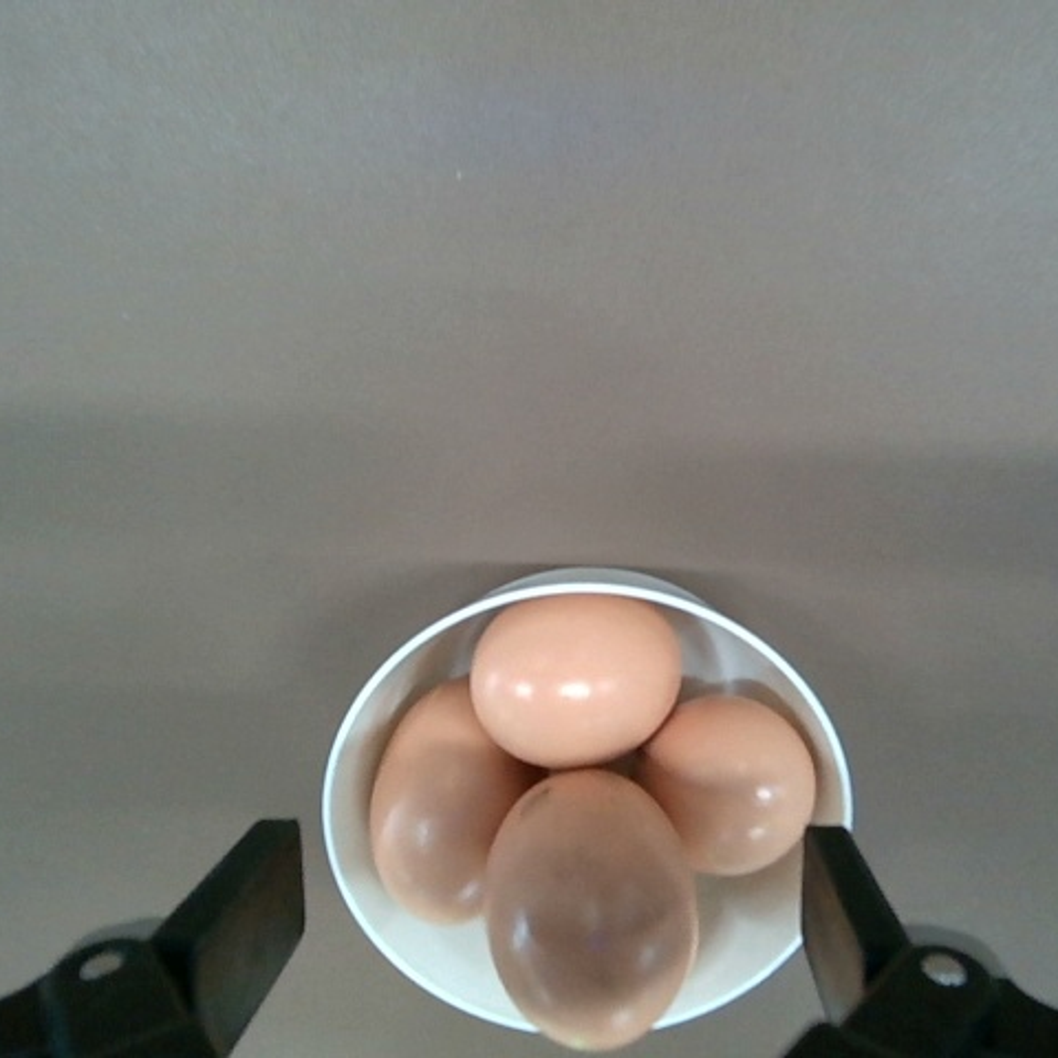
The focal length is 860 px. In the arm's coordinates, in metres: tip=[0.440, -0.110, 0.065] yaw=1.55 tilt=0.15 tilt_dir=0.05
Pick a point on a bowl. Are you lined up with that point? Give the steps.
Bowl: pixel (355, 748)
Spot straight below the gripper: (562, 803)
Error right in the picture: about -0.048 m
Error up in the picture: about 0.001 m
Picture right, in the arm's axes = (cos(yaw), sin(yaw)) = (cos(1.55), sin(1.55)) = (0.021, 1.000)
Picture up, in the arm's axes = (-sin(yaw), cos(yaw)) = (-1.000, 0.021)
Move = error right * picture right + error up * picture up = -0.048 * (0.021, 1.000) + 0.001 * (-1.000, 0.021) = (-0.002, -0.048) m
Goal = tip + move = (0.440, -0.110) + (-0.002, -0.048) = (0.438, -0.158) m
Distance to move = sqrt((-0.002)^2 + (-0.048)^2) = 0.048 m
Lined up (within 0.02 m)? 0.048 >= 0.02, so no
